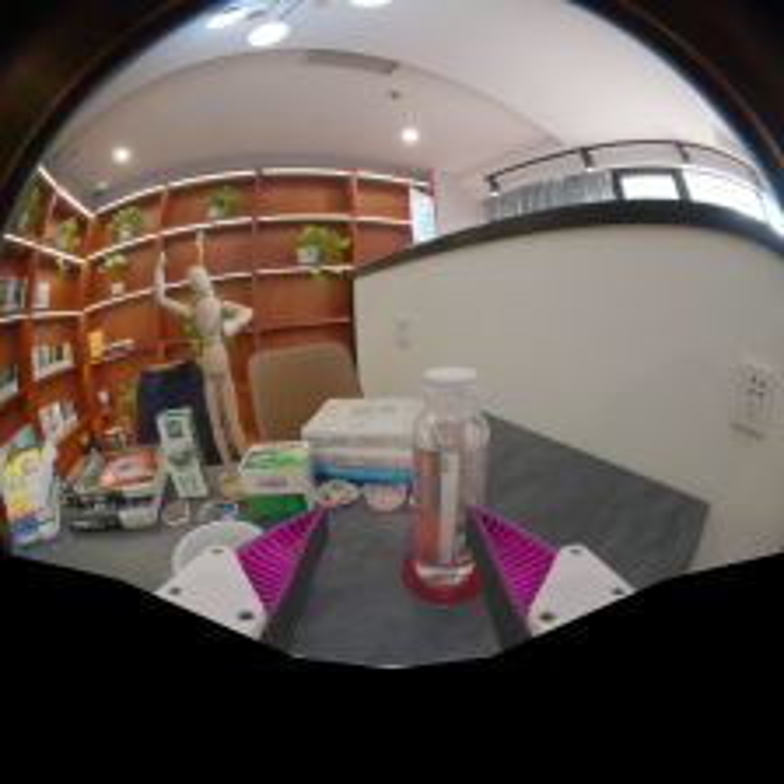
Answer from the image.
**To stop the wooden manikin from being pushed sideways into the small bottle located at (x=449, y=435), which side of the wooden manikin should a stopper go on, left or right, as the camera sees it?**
Right

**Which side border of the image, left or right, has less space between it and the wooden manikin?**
Left

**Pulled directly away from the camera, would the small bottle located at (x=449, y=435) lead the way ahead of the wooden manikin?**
No

